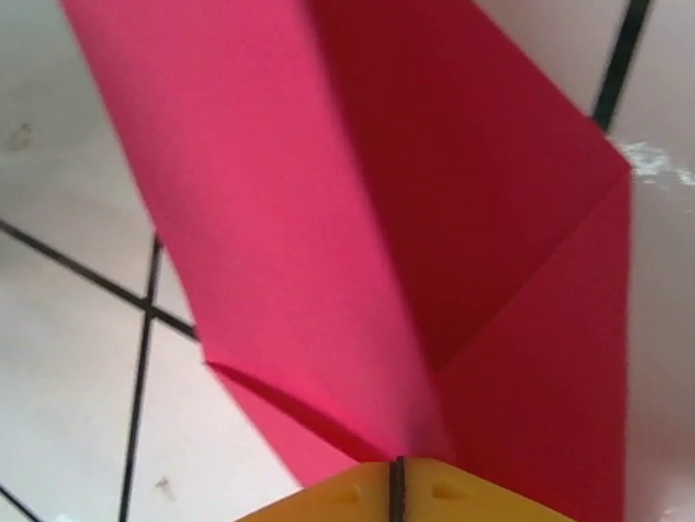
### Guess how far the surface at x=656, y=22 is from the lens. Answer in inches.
3.8in

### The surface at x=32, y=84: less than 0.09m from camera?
No

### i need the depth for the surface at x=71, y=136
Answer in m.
0.181m

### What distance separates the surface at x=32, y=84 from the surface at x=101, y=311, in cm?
7.0cm

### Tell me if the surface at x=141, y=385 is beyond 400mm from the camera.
No

